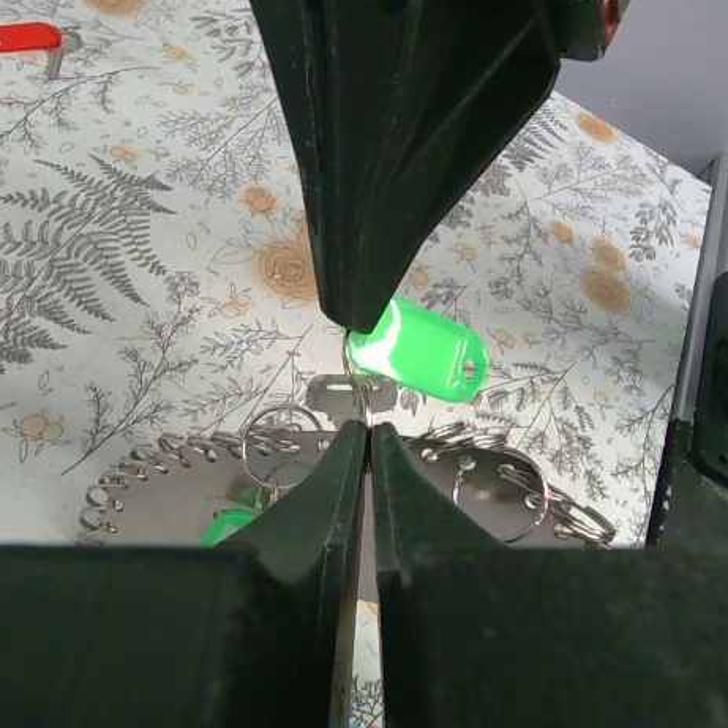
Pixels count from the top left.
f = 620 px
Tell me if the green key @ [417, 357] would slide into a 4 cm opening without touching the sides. yes
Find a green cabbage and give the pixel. The camera can't see the green cabbage from here.
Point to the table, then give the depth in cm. [63, 286], 29.1 cm
